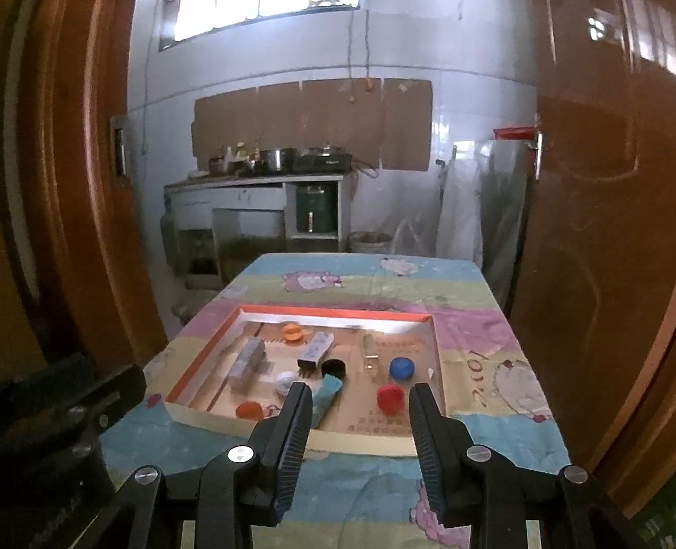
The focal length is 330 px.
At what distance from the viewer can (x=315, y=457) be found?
274 millimetres

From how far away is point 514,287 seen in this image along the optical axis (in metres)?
1.22

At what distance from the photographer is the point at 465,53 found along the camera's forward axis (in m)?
1.75

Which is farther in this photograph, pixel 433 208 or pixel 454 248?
pixel 433 208

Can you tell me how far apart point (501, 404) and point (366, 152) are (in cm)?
207.7

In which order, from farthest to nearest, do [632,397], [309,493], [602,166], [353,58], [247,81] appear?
1. [247,81]
2. [353,58]
3. [602,166]
4. [632,397]
5. [309,493]

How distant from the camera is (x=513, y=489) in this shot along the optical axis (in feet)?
0.18

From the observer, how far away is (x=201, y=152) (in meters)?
2.33

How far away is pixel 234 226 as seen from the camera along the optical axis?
86.25 inches

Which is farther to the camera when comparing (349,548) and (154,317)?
(154,317)

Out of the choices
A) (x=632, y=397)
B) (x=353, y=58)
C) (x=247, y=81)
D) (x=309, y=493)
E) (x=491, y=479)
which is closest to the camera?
(x=491, y=479)

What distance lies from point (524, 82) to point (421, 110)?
2.657 ft

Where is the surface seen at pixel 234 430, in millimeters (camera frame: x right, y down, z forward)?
(-108, 155, 294)

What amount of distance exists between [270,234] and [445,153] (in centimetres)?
132.4

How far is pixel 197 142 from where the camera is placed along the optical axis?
2306mm

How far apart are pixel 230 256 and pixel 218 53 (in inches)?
64.65

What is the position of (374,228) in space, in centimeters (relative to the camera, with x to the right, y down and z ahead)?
(25.5, -33.0, 229.7)

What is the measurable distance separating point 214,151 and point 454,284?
7.512 feet

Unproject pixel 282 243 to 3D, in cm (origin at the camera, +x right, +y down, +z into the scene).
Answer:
(-36.8, -21.3, 216.4)

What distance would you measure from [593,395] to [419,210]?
1.84 meters

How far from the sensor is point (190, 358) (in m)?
0.42

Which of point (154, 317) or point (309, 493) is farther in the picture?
point (154, 317)

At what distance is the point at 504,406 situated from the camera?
0.32 metres
